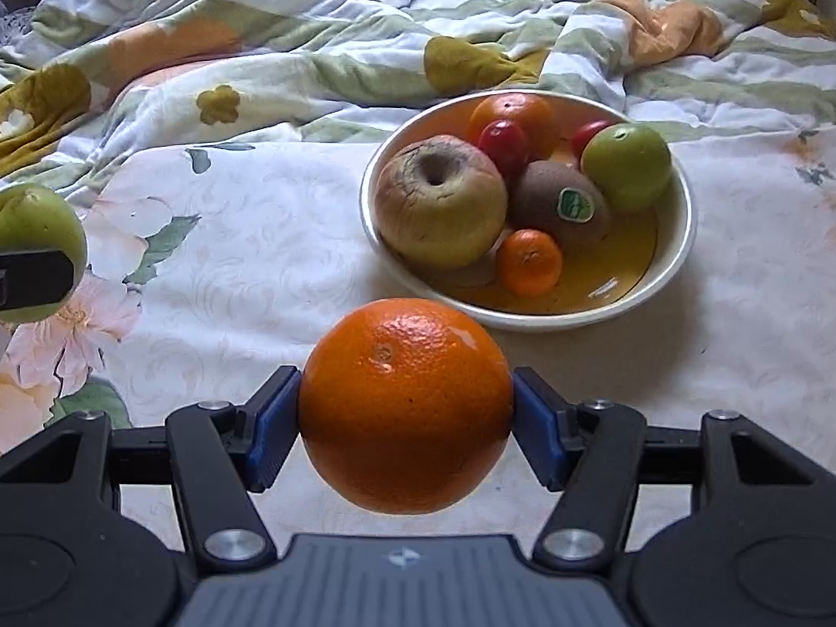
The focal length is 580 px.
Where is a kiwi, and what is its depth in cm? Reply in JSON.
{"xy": [554, 200], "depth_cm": 30.2}
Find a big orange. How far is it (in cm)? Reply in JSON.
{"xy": [408, 388], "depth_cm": 11.4}
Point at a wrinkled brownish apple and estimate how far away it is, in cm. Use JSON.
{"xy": [438, 204], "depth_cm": 28.4}
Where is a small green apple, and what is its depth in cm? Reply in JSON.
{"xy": [27, 218], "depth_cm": 15.8}
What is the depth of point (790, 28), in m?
0.838
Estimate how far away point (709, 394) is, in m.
0.261
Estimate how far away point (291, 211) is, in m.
0.385
